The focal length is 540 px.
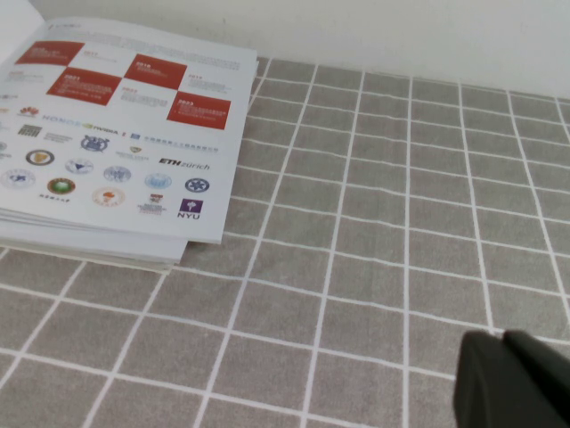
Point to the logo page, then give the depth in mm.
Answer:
(116, 135), 397 mm

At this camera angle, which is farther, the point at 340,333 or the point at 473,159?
the point at 473,159

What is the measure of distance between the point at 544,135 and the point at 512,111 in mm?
41

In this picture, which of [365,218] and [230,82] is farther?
[230,82]

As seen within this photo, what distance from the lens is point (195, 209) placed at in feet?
1.149

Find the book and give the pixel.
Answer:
[191, 160]

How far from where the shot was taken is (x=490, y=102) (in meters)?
0.519

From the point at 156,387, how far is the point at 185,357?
0.021 meters

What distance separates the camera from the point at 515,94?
0.538m

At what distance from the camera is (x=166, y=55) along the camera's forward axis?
494 millimetres

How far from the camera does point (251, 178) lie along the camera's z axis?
0.392 metres

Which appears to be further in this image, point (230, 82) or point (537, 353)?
point (230, 82)

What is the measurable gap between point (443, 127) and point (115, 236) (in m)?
0.299

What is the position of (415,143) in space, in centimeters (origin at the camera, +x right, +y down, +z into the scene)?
(11.0, -6.9, 45.2)

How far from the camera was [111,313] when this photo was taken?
0.289m

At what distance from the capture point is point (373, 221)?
370 millimetres

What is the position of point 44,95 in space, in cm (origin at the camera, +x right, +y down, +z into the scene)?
(-18.4, -10.0, 41.8)

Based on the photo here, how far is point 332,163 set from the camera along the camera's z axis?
41.8 cm

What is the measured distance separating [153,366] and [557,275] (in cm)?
25.6
